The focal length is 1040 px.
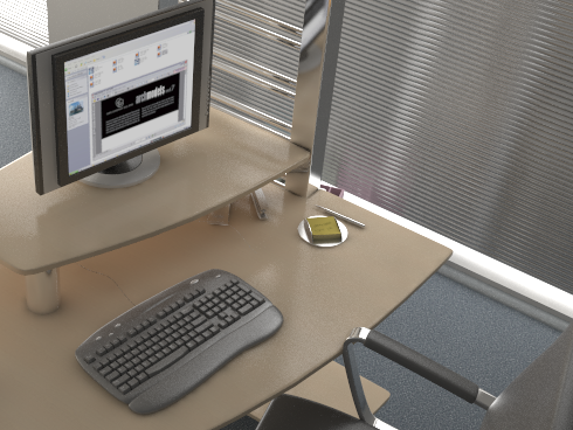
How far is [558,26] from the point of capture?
10.5 feet

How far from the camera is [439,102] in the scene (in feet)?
11.8

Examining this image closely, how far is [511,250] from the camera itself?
3704mm

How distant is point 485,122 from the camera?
139 inches

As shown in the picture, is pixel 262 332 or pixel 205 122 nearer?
pixel 262 332

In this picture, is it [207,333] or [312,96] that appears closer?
[207,333]

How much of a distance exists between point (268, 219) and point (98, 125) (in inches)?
22.3

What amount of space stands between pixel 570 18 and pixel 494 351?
1112 mm

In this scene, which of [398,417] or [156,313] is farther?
[398,417]

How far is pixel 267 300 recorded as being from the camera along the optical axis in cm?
248

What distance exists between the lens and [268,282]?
8.39ft

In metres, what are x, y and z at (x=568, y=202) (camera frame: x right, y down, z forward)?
(0.93, -0.04, 3.48)

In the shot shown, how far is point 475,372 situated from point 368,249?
0.93 metres

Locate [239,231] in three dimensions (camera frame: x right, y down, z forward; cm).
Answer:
(-12, 4, 271)

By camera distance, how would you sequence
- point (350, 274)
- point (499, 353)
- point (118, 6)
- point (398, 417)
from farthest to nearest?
point (118, 6), point (499, 353), point (398, 417), point (350, 274)

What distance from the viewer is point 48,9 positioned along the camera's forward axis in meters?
4.42

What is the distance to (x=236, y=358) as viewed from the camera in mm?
2338

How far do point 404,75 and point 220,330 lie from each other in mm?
1551

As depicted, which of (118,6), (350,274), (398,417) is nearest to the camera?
(350,274)

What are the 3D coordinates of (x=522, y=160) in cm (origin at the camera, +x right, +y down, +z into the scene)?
(78, -18, 351)

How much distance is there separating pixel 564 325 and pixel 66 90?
2060mm

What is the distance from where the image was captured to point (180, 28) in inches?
96.7

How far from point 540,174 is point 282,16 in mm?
1088
